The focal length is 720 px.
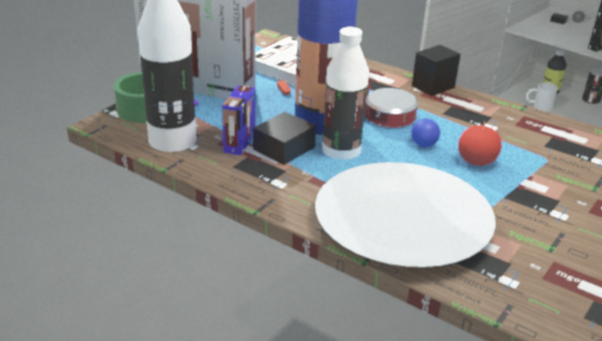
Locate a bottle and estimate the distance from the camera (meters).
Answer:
(166, 60), 1.031 meters

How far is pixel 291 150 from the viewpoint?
108.8cm

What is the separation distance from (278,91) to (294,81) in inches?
1.47

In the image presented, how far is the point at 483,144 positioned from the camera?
1068mm

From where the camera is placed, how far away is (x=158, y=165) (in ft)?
3.538

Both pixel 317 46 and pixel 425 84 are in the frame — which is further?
pixel 425 84

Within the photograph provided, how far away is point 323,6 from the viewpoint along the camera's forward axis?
3.462 feet

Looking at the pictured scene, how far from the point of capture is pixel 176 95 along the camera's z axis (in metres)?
1.065

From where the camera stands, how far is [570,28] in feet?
8.815

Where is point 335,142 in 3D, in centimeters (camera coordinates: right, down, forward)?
(5.2, -4.2, 109.5)

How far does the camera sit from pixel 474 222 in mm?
963

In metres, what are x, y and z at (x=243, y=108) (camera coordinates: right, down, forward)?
(-0.086, -0.092, 1.075)

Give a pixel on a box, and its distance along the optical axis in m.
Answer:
[284, 137], 1.078 m

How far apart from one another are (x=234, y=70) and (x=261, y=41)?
0.907 feet

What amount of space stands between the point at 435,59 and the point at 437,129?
189mm

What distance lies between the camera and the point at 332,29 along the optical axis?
1.074 metres

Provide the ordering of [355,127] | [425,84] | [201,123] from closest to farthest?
[355,127], [201,123], [425,84]

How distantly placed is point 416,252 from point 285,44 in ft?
2.066

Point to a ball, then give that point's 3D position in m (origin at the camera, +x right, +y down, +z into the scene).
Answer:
(426, 132), at (0.189, -0.057, 1.117)
